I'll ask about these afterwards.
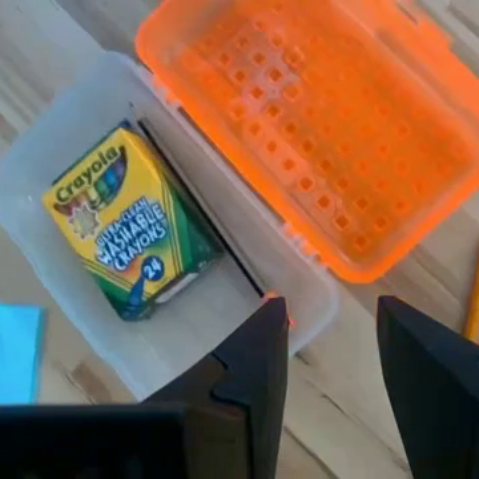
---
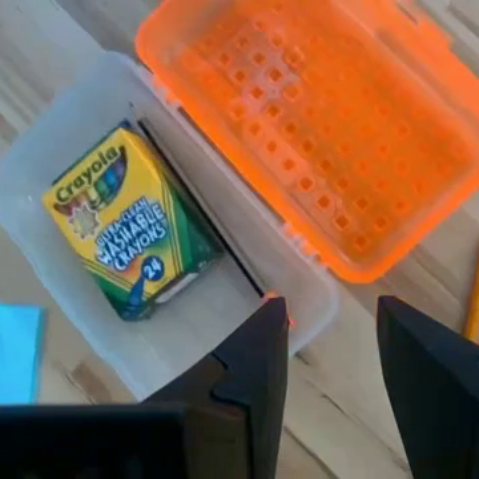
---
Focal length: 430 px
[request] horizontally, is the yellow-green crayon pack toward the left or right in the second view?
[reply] left
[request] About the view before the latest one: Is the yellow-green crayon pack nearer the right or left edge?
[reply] left
